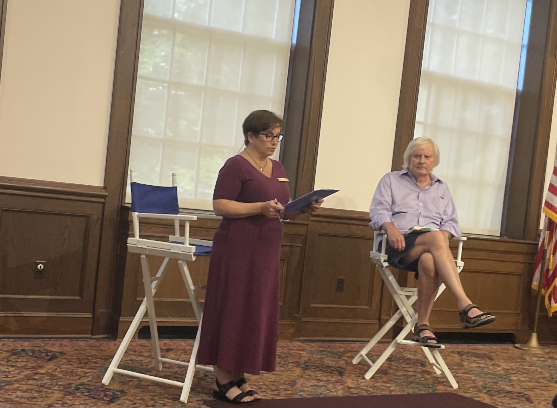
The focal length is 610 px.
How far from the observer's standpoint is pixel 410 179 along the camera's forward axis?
3.80 meters

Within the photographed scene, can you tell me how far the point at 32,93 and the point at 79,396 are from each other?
6.17 ft

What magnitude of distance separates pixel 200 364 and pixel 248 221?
2.99ft

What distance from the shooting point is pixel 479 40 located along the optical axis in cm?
536

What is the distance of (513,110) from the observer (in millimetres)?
5516

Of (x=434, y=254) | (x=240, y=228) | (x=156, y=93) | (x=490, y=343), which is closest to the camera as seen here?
(x=240, y=228)

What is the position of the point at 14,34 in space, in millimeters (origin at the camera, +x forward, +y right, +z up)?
(3516, -1527, 982)

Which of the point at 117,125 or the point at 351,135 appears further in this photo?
the point at 351,135

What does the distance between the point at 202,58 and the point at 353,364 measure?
232 centimetres

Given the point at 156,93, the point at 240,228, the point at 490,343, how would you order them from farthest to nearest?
the point at 490,343 > the point at 156,93 > the point at 240,228

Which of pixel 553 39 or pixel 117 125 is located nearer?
pixel 117 125

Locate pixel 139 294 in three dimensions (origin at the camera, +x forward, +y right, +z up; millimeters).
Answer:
(3865, -887, -575)

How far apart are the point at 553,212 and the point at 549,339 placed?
49.6 inches

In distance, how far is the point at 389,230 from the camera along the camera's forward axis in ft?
11.5

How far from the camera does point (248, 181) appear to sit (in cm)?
267

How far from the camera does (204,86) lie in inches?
170

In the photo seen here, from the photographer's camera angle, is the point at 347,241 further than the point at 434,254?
Yes

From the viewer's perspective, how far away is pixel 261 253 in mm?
2680

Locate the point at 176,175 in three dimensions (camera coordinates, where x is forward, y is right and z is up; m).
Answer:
(3.87, -0.65, 0.18)

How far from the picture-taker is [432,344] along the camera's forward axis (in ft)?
10.4

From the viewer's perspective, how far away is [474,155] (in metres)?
5.39

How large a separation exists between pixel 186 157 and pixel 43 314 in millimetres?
1404

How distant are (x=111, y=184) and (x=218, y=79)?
44.8 inches
